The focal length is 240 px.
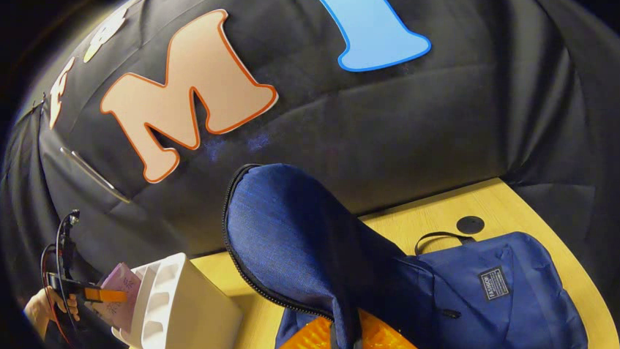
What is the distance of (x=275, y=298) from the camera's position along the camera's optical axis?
4.16 inches

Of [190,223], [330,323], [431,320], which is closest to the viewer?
[330,323]

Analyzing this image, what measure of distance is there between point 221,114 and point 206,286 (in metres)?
0.36

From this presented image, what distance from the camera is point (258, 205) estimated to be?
0.12m

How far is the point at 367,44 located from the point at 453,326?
0.47 meters

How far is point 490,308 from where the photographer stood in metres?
0.17

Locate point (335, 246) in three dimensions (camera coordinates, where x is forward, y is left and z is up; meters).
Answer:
(0.134, -0.015, -0.049)

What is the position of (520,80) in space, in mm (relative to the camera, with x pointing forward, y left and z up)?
(290, -394, 251)

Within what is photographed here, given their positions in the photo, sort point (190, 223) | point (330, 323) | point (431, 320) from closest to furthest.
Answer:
point (330, 323), point (431, 320), point (190, 223)

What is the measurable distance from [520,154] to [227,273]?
807 mm

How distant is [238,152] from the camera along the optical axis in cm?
45.3

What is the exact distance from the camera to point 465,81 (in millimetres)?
324

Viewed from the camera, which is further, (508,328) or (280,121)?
(280,121)

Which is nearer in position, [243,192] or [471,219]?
[243,192]

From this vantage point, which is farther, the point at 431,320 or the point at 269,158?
the point at 269,158

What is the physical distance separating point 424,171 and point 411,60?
24.6cm

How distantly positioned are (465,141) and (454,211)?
16.5 cm

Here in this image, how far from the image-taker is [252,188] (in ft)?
0.43

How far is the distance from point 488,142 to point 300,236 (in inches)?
18.01

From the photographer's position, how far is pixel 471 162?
400 millimetres

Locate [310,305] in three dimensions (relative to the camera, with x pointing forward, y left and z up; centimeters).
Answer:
(10.4, 0.2, -7.6)

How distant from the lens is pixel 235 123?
0.42 meters

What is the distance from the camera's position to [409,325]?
19.7 cm
